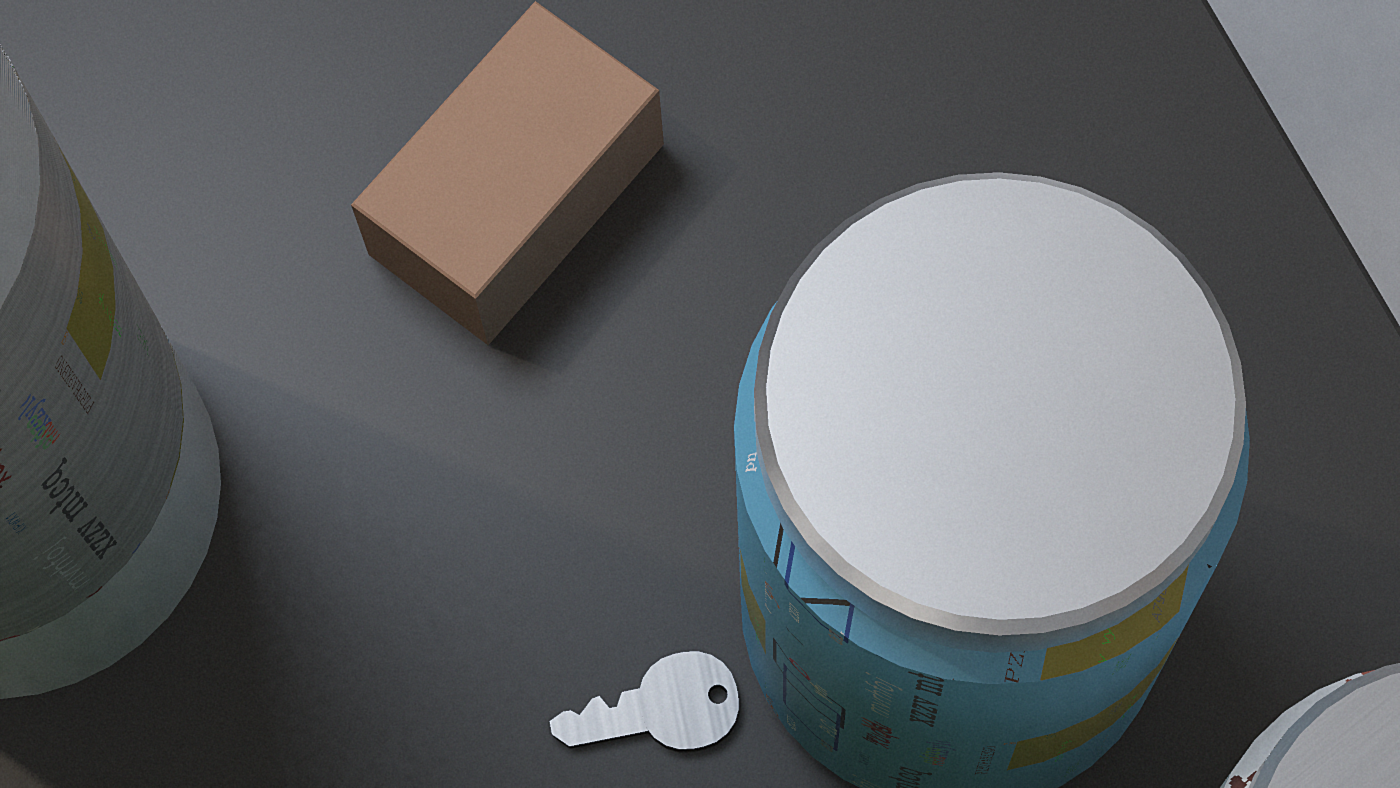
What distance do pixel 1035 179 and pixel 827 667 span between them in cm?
9.2

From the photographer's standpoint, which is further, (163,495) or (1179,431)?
(163,495)

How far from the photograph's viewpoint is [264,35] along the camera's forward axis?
62.6 centimetres

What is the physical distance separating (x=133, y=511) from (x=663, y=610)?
0.367ft

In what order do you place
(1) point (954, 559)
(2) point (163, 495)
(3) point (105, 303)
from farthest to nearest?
(2) point (163, 495)
(3) point (105, 303)
(1) point (954, 559)

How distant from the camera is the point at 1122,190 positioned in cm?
60.9

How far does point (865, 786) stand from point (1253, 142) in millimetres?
167

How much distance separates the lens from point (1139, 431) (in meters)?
0.452

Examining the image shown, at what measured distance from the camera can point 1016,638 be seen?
17.55 inches

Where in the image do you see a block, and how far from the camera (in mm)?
(510,172), 583 mm

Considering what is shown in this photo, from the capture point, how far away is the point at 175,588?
57.7cm

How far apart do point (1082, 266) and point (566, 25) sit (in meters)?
0.170

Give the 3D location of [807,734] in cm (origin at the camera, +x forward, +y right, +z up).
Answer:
(55.0, 2.1, -6.6)

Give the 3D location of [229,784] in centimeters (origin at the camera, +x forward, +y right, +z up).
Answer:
(57.0, -9.5, -7.9)

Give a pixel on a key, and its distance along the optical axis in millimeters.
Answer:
(661, 708), 570 millimeters

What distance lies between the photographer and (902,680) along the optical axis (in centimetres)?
46.9

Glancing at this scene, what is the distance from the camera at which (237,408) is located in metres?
0.597

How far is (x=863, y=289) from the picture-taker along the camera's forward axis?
46.1cm

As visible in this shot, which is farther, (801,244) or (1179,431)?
(801,244)
